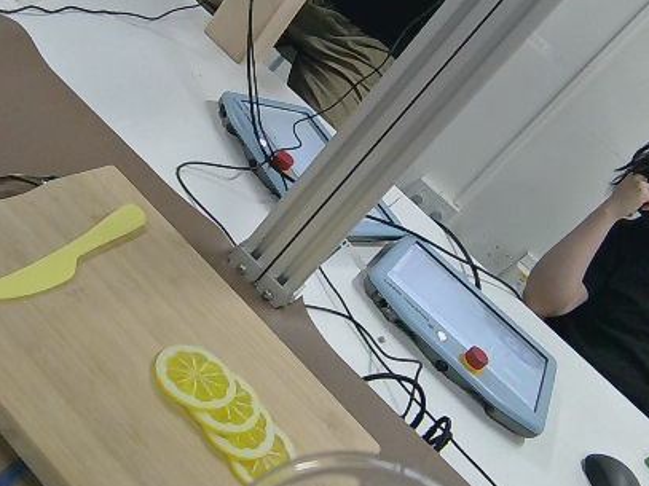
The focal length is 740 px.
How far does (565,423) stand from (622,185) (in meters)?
0.62

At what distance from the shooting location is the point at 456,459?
870 millimetres

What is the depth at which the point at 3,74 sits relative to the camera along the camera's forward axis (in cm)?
65.2

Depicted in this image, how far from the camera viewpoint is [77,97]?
0.70m

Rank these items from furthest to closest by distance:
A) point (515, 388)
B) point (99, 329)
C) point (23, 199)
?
point (515, 388), point (23, 199), point (99, 329)

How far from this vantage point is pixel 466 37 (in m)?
0.53

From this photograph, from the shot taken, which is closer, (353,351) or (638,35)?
(353,351)

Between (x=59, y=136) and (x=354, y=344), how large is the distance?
43.6 centimetres

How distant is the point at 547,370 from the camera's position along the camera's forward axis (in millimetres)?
1106

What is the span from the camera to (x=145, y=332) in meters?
0.52

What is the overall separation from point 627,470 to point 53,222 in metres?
0.85

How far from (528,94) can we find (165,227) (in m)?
1.99

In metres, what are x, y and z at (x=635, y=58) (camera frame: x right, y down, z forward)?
(0.935, -0.559, 2.245)

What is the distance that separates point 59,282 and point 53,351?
5.6 cm

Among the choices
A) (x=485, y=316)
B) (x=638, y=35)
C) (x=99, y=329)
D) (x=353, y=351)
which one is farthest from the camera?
(x=638, y=35)

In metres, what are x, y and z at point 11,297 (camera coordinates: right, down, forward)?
(-0.199, 0.035, 0.464)

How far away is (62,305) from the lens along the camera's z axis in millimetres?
489

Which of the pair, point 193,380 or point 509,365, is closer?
point 193,380

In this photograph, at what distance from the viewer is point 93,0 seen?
111.1cm

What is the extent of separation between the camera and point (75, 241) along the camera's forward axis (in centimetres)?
53.3

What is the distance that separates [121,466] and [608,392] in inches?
40.44

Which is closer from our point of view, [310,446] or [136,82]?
[310,446]

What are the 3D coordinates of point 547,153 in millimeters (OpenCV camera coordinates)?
(722, -291, 2422)
